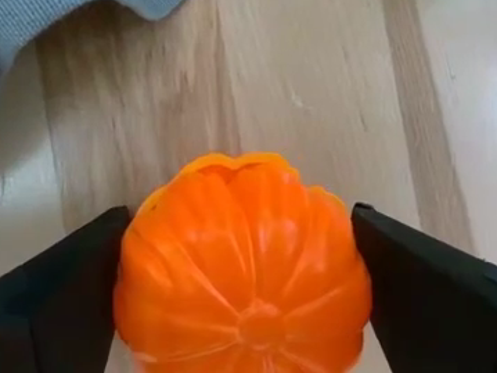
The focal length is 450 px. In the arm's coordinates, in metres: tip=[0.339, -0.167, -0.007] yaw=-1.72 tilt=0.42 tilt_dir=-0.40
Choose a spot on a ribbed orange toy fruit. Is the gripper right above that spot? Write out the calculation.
Ribbed orange toy fruit: at (242, 286)
Spot straight below the gripper: (235, 228)
Error right in the image ≈ -0.005 m
Error up in the image ≈ -0.006 m
Image right, in the arm's axes = (cos(yaw), sin(yaw)) = (cos(-1.72), sin(-1.72)) = (-0.149, -0.989)
Image up, in the arm's axes = (-sin(yaw), cos(yaw)) = (0.989, -0.149)
Move = error right × image right + error up × image up = -0.005 × (-0.149, -0.989) + (-0.006) × (0.989, -0.149) = (-0.005, 0.006) m
Target = tip + move = (0.339, -0.167) + (-0.005, 0.006) = (0.334, -0.161) m
Distance to move = √((-0.005)² + 0.006²) = 0.008 m
Lined up (within 0.02 m)? 0.008 < 0.02, so yes
